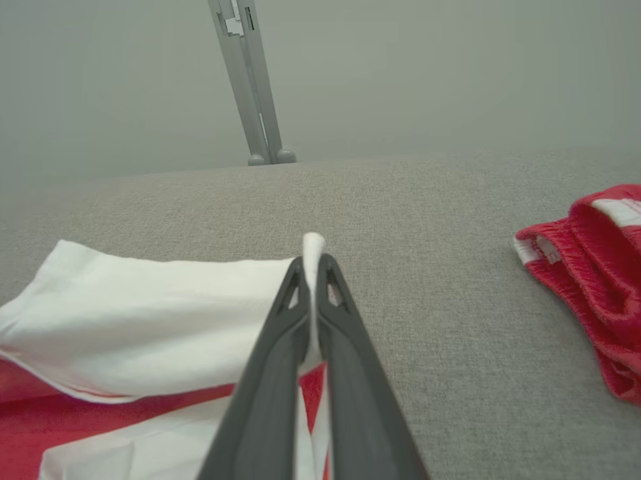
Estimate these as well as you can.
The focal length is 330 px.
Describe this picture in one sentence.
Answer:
A dark two-fingered gripper pinches a piece of white cloth above a grey surface, with red and white fabric at the lower left and more folded at the right, and a metal stand in the background.
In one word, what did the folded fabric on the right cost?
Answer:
Unknown
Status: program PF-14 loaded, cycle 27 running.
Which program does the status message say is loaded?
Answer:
The loaded program is PF-14.
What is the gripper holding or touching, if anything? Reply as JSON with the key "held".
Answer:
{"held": "white fabric"}
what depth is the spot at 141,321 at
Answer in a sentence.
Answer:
The spot at 141,321 sits about 124 mm away.
